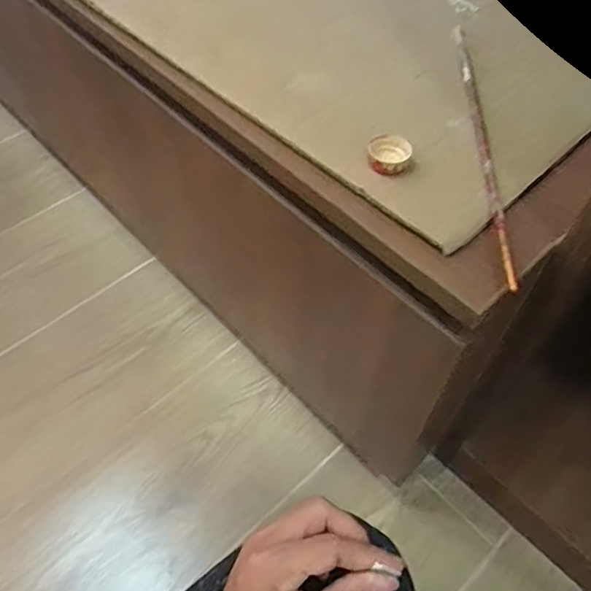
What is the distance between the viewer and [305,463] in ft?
2.26

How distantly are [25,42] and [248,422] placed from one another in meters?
0.83

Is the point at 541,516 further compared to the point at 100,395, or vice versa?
the point at 100,395

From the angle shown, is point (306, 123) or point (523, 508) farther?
point (523, 508)

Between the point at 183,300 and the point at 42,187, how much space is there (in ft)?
1.14

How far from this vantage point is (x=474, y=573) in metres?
0.62

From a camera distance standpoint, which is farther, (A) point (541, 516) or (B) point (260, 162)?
(A) point (541, 516)

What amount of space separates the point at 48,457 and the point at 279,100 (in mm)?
512

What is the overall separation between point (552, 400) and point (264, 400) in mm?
344

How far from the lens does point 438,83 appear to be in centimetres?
46.9

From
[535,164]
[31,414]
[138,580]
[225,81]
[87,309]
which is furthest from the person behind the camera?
[87,309]

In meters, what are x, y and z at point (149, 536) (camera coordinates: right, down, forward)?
(-0.164, 0.270, 0.638)

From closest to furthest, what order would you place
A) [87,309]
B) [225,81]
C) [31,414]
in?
[225,81] → [31,414] → [87,309]

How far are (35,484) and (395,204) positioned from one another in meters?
0.55

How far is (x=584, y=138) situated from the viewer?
0.44 meters

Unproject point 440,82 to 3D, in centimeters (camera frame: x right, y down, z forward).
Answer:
(11.9, -17.6, 46.8)

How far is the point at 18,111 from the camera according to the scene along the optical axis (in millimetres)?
1044

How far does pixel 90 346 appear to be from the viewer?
777mm

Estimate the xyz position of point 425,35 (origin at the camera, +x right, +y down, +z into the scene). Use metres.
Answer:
(0.116, -0.232, 0.508)

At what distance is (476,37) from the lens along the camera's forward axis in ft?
1.65

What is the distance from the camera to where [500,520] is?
25.73 inches

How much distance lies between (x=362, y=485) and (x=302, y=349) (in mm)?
188

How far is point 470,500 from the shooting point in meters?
0.67
